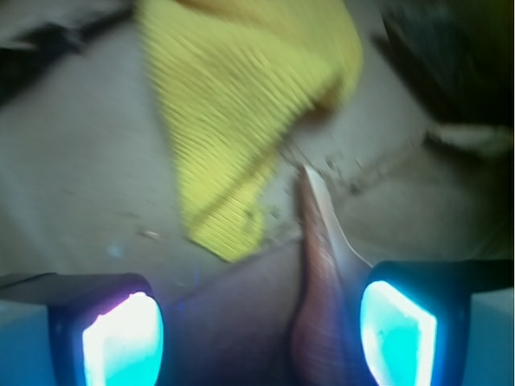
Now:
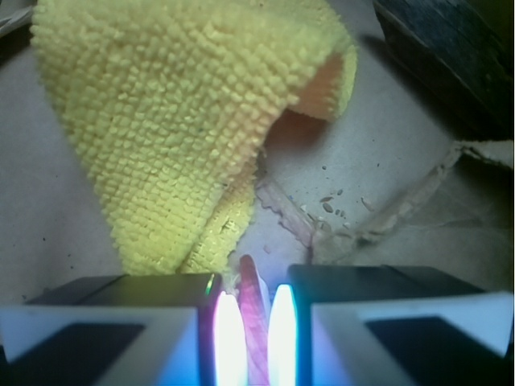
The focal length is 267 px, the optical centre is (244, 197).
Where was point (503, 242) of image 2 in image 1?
[457, 197]
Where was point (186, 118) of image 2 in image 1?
[243, 109]
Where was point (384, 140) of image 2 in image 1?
[377, 118]
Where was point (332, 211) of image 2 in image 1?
[334, 167]
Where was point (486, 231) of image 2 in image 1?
[443, 188]
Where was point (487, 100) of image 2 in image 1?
[456, 92]
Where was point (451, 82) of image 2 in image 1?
[431, 76]
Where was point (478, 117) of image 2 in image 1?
[449, 104]
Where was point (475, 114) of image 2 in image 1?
[448, 102]
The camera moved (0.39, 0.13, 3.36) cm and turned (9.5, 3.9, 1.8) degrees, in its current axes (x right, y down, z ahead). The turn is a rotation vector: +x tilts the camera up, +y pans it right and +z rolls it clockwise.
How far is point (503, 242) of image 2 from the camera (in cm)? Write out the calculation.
In image 1: (457, 197)
Lens distortion: too large to triangulate
Depth by eye ≈ 6.2 cm
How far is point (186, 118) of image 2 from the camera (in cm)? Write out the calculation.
In image 1: (243, 109)
Lens distortion: small
Corrected for the turn = (243, 109) rotated by (-9.5, -3.9, -1.8) degrees = (223, 156)
Shift in y = 156 - 118 = 38 px
Pixels from centre = 156 - 197 = -41 px
Depth = (focal length * move down - pixels from centre * move ahead) / shift = (267 * 0.13 - (-41) * 3.36) / 38 = (34.71 - (-137.76)) / 38 = 172.47 / 38 = 4.5 cm
